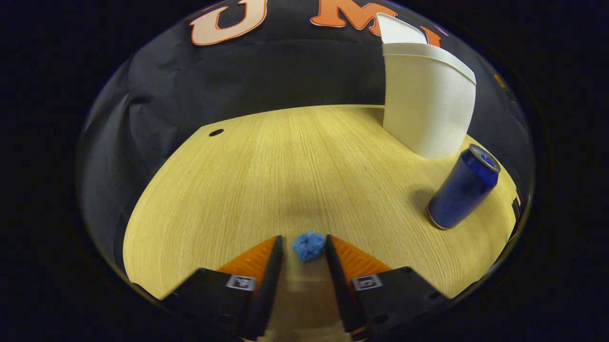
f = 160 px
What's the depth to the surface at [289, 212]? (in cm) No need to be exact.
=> 17
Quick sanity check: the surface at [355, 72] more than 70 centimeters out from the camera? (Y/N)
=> N
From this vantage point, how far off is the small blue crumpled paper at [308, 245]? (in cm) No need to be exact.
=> 13
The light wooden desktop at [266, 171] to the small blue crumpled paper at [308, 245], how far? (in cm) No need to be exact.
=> 15
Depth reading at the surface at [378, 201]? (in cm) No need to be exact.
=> 17
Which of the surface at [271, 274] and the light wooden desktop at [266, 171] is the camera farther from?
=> light wooden desktop at [266, 171]
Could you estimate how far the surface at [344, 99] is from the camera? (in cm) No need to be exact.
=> 48
